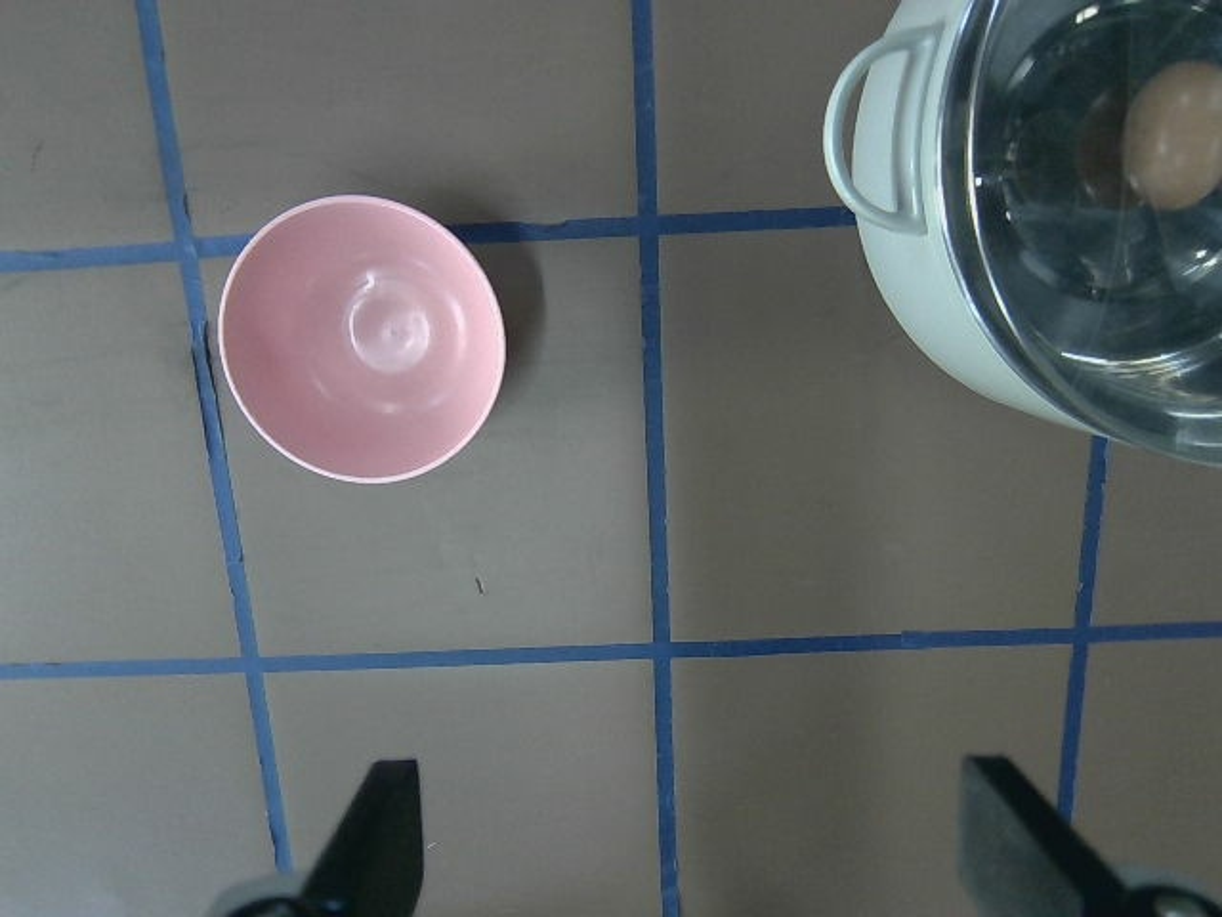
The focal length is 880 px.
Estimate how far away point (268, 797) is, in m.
0.537
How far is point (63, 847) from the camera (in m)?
0.549
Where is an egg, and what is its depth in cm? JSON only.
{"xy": [1173, 123], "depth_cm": 36.4}
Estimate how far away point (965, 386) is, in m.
0.468
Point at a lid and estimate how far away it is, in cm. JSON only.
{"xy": [1079, 132], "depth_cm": 38.4}
